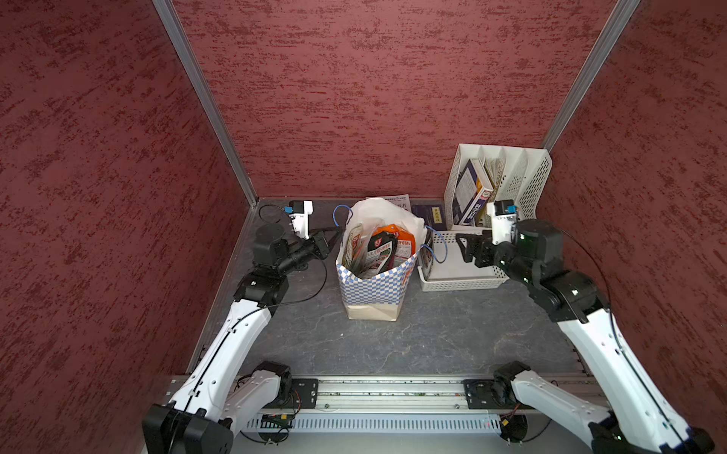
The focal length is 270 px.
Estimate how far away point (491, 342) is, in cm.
85.2
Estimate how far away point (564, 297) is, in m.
0.428
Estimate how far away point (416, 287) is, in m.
0.963
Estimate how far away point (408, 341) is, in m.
0.851
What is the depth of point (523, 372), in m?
0.655
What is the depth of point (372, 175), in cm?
117.2
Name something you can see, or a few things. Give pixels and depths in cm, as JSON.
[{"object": "blue white box", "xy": [474, 187], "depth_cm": 98.6}]
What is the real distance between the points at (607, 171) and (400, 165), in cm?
66.3
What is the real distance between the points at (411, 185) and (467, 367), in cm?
72.9
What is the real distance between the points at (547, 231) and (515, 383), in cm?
39.8
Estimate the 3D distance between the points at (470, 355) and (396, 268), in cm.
38.6
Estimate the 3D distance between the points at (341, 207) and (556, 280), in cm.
47.4
